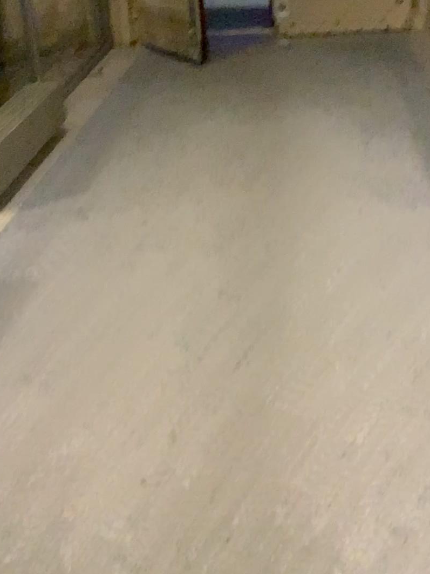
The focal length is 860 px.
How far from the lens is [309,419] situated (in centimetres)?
230

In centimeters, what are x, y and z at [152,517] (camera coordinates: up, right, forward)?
(-52, -14, 203)

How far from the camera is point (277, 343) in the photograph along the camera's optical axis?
263 centimetres

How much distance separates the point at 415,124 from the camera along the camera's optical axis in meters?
4.29

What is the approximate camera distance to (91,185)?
3845mm

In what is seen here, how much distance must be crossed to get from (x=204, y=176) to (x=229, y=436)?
1798 mm

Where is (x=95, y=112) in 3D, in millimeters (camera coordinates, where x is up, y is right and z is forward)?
(988, -680, 4817)

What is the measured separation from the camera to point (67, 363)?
262 cm

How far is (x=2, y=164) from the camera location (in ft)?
12.4

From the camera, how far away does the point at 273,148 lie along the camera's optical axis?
4095mm

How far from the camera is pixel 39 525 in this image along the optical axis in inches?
80.2

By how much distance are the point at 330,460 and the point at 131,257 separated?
1299mm

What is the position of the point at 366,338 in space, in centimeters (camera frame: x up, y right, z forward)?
(-16, 46, 261)

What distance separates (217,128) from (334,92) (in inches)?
33.6

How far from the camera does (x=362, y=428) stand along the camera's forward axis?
2.26 meters
